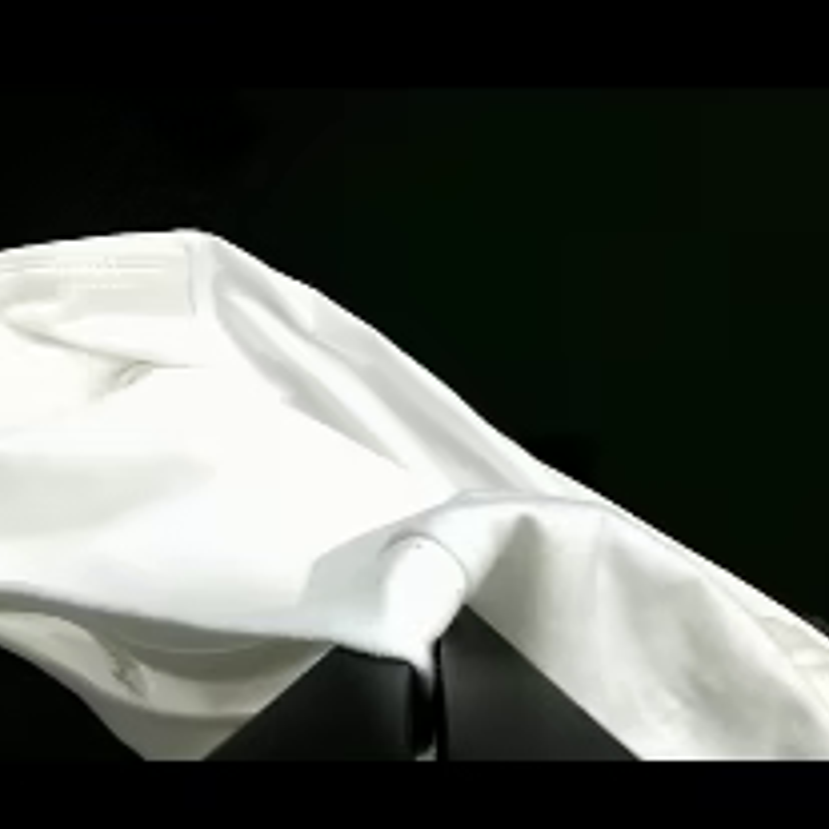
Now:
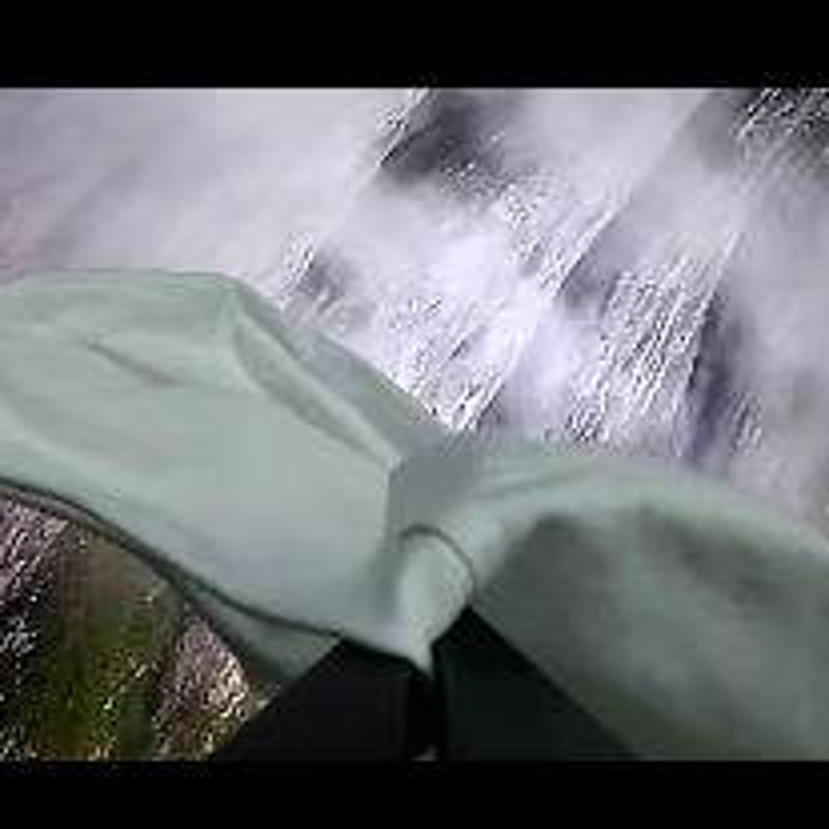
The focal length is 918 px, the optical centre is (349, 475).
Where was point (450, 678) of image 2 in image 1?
on the gripper
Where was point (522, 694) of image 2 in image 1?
on the gripper
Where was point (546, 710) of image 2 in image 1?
on the gripper
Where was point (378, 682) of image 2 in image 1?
on the gripper
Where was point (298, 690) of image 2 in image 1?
on the gripper
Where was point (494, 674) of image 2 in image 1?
on the gripper
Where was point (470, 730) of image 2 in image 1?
on the gripper
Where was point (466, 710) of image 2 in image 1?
on the gripper
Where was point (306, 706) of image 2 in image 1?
on the gripper
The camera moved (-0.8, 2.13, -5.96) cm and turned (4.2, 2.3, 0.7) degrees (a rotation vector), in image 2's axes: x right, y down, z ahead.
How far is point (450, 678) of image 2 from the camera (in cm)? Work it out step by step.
In image 1: it moves with the camera, so can't triangulate
Estimated depth ≈ 12.6 cm
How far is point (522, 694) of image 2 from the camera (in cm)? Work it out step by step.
In image 1: it moves with the camera, so can't triangulate
Estimated depth ≈ 11.9 cm
